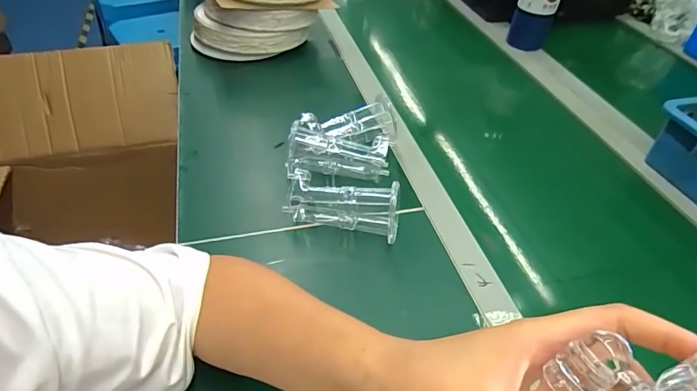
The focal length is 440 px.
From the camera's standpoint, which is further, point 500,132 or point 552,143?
point 500,132

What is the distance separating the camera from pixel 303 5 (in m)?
0.797

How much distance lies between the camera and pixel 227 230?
517 millimetres

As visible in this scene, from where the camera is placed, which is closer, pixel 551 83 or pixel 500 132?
pixel 551 83

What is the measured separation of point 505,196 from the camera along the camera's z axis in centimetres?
108.6

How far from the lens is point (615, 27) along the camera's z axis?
1083mm

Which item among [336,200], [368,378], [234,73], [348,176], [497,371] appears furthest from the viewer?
[234,73]

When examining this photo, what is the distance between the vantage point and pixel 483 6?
1.039 meters

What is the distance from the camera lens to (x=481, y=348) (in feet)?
0.686

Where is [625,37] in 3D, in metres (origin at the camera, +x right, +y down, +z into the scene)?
(0.663, -0.377, 1.079)

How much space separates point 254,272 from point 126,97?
24.93 inches

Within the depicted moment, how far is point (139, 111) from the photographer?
0.831m

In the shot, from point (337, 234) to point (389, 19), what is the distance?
123.8 centimetres

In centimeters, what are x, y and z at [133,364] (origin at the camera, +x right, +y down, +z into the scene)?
(-14.1, 11.2, 28.7)

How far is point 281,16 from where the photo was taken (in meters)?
0.788

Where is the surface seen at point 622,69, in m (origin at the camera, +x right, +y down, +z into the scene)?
(0.666, -0.306, 1.097)

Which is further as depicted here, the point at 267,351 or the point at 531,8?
the point at 531,8

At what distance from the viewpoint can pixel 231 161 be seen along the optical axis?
0.621m

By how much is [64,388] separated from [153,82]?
66.7 centimetres

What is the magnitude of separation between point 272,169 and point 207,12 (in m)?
0.396

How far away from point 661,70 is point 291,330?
45.44 inches

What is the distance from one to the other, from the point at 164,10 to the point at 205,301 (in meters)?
1.627

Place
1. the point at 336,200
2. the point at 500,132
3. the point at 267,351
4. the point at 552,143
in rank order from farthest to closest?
the point at 500,132
the point at 552,143
the point at 336,200
the point at 267,351
